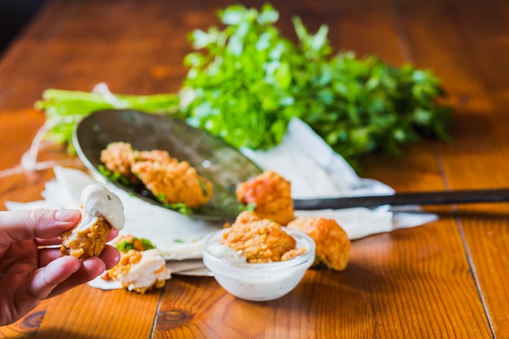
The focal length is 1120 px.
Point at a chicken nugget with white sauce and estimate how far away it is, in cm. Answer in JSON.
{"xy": [260, 239], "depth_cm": 79.4}
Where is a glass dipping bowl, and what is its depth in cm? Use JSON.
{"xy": [257, 272], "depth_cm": 78.0}
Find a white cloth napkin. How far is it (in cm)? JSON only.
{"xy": [285, 161], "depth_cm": 101.7}
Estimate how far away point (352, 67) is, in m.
1.122
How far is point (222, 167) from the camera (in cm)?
96.6
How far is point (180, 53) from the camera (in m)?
1.352
